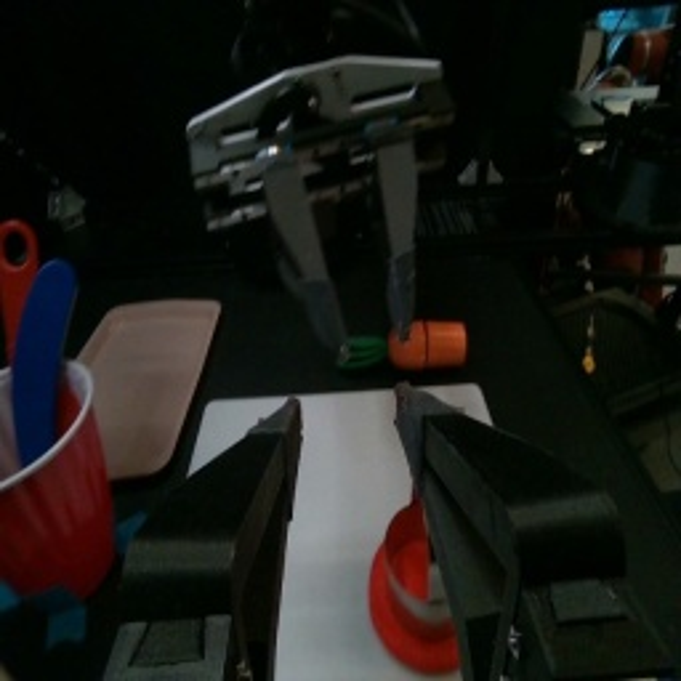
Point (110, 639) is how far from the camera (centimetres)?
Approximately 26.2 cm.
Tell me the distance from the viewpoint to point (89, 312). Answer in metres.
Approximately 0.534 m.
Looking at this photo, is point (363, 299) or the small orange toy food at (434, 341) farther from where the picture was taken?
Point (363, 299).
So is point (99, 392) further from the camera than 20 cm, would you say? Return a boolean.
True
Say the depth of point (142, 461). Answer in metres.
Approximately 0.352 m.
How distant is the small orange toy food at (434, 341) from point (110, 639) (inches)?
Approximately 12.2 in.
